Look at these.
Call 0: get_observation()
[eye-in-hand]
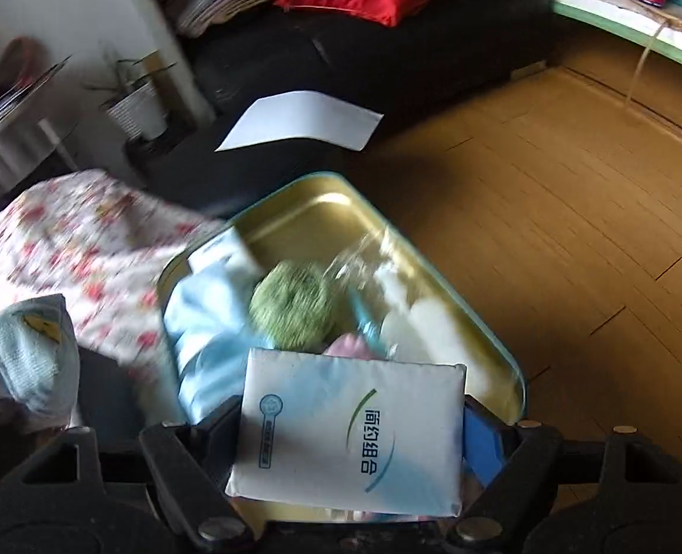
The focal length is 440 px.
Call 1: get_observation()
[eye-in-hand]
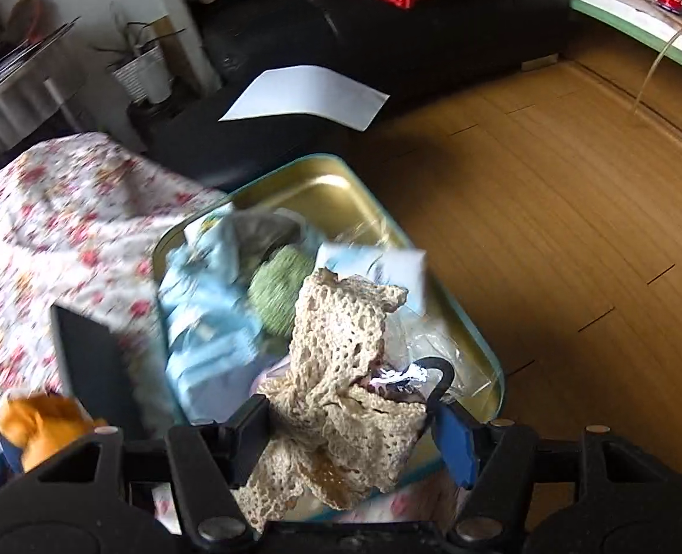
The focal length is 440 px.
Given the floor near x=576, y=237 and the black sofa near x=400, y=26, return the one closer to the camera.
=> floor
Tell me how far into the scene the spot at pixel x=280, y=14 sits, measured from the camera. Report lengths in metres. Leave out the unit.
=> 0.862
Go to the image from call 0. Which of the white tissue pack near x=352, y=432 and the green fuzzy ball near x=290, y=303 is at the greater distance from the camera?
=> green fuzzy ball
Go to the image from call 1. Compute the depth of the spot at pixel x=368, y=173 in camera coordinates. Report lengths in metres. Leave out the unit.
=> 0.964
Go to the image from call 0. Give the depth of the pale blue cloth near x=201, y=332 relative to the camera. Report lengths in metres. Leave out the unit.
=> 0.309
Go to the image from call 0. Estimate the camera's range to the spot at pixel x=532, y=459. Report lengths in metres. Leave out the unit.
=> 0.074
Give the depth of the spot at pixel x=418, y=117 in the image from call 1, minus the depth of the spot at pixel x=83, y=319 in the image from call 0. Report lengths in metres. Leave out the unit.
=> 0.666
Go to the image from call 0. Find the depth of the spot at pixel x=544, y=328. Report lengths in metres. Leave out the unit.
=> 0.655
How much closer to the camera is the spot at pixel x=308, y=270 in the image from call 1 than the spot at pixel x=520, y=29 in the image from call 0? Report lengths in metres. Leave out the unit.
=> 0.692
